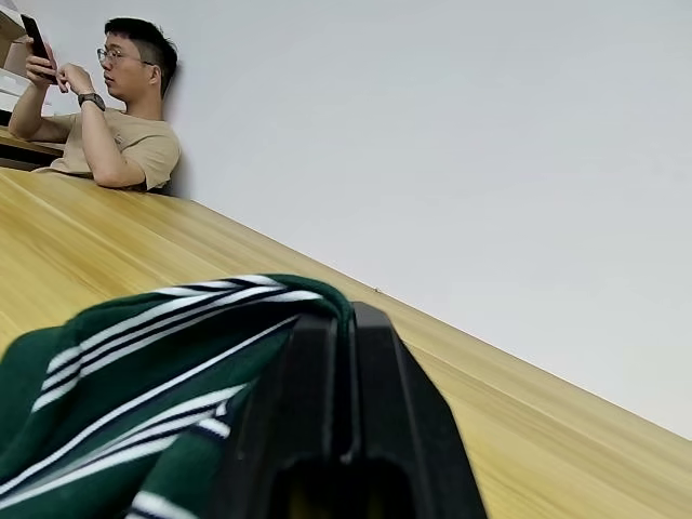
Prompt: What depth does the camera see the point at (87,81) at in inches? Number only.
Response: 33.0

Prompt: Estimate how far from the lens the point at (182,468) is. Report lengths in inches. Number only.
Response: 3.5

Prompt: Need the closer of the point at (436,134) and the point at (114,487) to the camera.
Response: point at (114,487)

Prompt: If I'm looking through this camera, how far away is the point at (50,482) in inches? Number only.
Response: 4.2

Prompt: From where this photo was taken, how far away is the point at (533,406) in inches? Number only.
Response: 18.7

